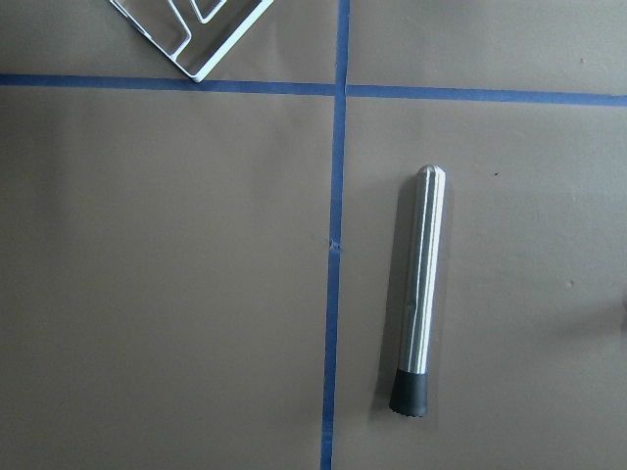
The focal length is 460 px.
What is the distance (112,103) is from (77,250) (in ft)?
0.422

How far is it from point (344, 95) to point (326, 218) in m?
0.106

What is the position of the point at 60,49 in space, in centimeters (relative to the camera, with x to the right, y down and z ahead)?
(-21.5, -15.9, 38.4)

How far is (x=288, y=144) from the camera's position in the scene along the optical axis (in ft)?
1.274

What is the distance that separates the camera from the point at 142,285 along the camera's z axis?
1.283 ft

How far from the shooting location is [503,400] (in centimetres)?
39.6

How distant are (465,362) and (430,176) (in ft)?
0.537

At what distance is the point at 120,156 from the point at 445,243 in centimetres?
28.7

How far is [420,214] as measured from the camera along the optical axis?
0.380 metres

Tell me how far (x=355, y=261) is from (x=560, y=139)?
20.4 cm

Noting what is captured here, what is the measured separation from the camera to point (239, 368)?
39.4cm

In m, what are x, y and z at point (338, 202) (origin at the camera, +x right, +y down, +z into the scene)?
(0.021, -0.030, 0.390)

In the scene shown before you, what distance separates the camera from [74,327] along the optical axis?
392 mm

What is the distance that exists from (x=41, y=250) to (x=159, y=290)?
106 mm

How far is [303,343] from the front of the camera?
0.393 metres

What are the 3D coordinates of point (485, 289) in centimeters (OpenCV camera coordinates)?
(14.8, 4.5, 39.3)

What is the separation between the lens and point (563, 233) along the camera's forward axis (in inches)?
15.40

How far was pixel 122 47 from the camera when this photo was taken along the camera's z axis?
1.259 ft
